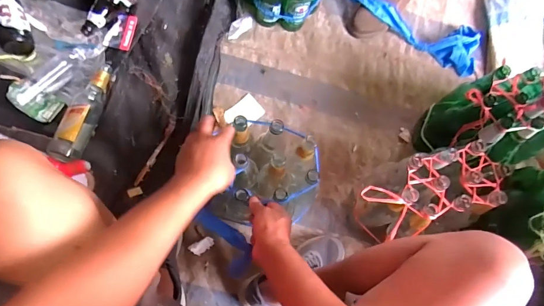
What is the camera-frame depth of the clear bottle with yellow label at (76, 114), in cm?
84.8
